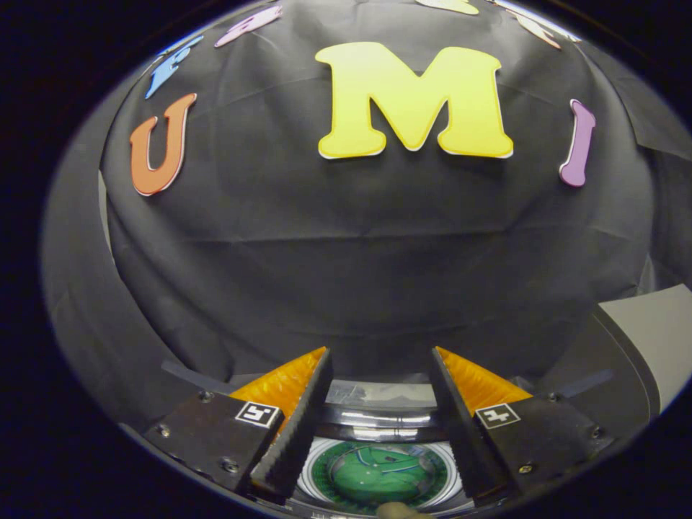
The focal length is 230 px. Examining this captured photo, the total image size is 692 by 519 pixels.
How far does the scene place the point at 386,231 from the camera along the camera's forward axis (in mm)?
439

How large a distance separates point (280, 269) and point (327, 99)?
1.356ft

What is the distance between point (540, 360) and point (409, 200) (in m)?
0.929

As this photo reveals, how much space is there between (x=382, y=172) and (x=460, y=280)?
0.322 metres

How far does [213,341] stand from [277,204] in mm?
660

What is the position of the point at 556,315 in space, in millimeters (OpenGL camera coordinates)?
(682, -217, -504)

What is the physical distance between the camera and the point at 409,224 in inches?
16.79

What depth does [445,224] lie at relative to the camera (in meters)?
0.418

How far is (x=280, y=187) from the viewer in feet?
1.367

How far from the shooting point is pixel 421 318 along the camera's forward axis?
1.792 ft

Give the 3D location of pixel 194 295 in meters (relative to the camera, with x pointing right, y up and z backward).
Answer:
(-0.476, -0.120, -0.596)

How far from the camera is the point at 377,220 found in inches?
16.94

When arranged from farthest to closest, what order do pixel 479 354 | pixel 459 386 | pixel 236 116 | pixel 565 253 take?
pixel 479 354
pixel 565 253
pixel 236 116
pixel 459 386

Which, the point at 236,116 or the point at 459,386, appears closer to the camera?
the point at 459,386

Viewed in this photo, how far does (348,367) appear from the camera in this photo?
0.679 metres

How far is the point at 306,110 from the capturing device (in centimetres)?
33.3

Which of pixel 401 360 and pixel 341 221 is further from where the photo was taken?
pixel 401 360
